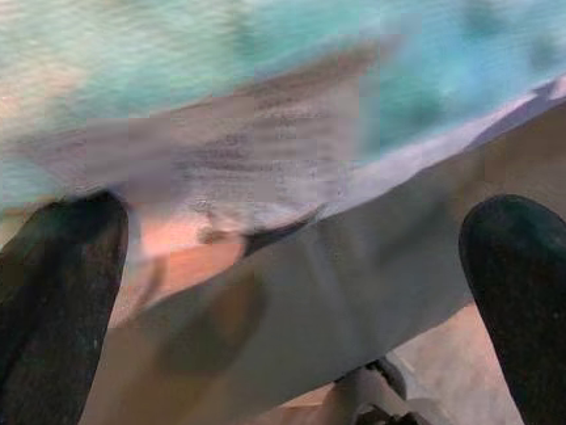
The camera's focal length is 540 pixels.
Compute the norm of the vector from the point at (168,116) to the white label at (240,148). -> My estimate is 1.8 cm.
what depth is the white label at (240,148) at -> It's 8.6 cm away.
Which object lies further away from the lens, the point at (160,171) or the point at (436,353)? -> My answer is the point at (436,353).
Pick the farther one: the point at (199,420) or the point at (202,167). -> The point at (199,420) is farther.
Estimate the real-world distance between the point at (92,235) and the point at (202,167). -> Straight line: 2.1 cm.
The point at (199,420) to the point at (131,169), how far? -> Looks like 23.4 cm.
